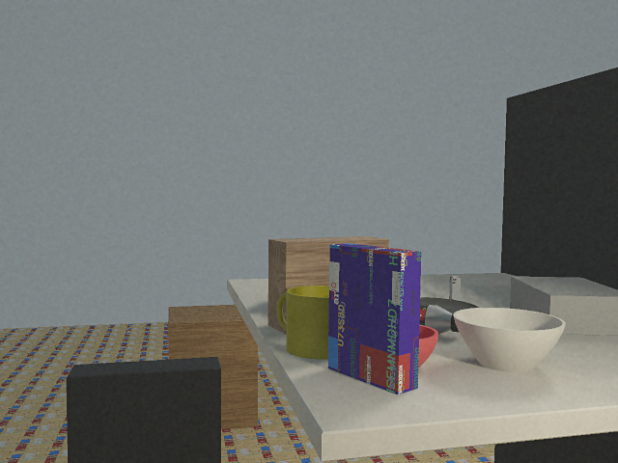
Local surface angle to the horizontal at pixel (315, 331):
90 degrees
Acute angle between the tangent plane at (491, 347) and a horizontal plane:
60 degrees
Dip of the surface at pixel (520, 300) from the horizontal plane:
90 degrees
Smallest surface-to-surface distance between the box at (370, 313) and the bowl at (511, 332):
0.101 m
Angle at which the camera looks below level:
4 degrees
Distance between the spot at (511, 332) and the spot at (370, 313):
0.179 m
